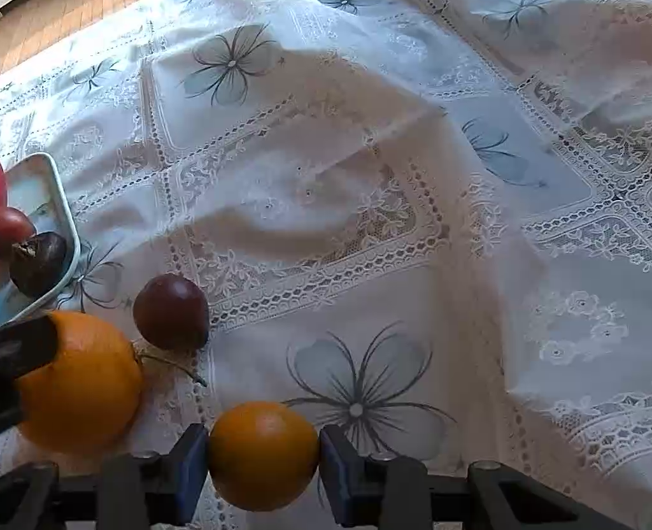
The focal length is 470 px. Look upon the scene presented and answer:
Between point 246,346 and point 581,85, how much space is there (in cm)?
25.6

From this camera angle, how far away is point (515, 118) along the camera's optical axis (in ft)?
0.887

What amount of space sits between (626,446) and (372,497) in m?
0.072

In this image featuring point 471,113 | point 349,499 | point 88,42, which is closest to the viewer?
point 349,499

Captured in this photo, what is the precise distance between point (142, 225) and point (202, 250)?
51 millimetres

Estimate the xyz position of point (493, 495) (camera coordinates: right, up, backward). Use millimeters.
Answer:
(31, -39, -73)

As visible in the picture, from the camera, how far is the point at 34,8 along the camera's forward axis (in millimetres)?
1805

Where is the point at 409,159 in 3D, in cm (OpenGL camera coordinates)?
(4.2, 5.2, -22.9)

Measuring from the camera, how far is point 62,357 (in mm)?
170

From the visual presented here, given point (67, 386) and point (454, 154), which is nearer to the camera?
point (67, 386)

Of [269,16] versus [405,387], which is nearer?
[405,387]

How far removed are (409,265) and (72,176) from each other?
24.7cm

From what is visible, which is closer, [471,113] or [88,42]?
[471,113]

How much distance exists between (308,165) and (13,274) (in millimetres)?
196

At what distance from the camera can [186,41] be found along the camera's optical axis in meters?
0.365

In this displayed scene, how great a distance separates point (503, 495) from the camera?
77 millimetres

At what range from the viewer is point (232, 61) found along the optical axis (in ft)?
1.012

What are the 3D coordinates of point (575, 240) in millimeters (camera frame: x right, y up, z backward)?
(115, 14, -197)

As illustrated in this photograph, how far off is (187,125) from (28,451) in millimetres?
223

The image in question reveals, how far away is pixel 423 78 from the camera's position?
0.305 metres

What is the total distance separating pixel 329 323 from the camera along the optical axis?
0.685 feet

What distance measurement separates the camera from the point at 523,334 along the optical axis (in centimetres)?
15.0

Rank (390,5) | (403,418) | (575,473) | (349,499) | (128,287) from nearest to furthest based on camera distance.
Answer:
(349,499) < (575,473) < (403,418) < (128,287) < (390,5)
